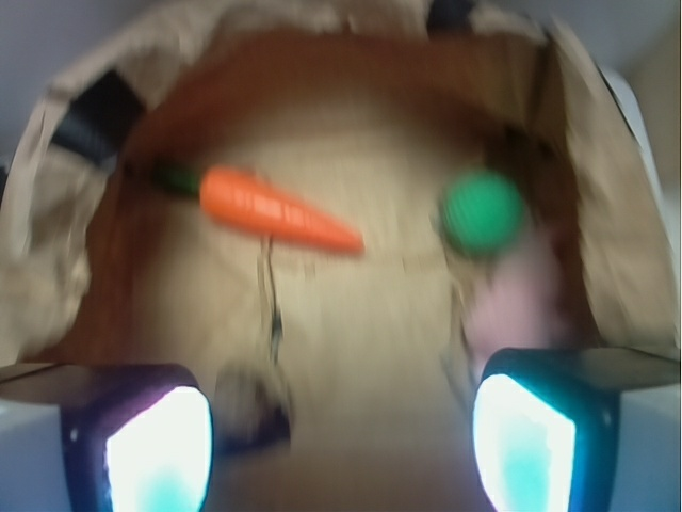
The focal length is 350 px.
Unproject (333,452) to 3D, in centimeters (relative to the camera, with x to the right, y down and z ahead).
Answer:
(0.5, 10.7, 19.2)

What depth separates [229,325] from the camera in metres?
0.206

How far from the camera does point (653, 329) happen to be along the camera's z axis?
10.4 centimetres

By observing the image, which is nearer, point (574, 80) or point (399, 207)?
point (574, 80)

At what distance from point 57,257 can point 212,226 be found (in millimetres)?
97

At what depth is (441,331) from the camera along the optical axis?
200mm

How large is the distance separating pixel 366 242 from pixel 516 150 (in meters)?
0.109

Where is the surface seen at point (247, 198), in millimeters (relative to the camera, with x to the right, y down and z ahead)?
(-44, -36, 203)

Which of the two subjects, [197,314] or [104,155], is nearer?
[104,155]

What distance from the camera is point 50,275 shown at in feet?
0.409

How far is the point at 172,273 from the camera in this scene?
0.695ft

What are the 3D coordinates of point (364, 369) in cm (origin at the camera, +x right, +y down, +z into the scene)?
(2.3, 6.2, 19.9)

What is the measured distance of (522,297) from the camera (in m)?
0.185

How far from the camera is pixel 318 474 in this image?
0.191m

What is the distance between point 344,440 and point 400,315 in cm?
7.6

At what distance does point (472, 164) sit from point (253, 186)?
134 mm

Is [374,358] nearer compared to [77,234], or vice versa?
[77,234]

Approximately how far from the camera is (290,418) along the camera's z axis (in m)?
0.196

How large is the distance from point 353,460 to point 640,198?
0.589ft

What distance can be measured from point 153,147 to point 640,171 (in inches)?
9.46

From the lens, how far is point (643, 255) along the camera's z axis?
10.8cm
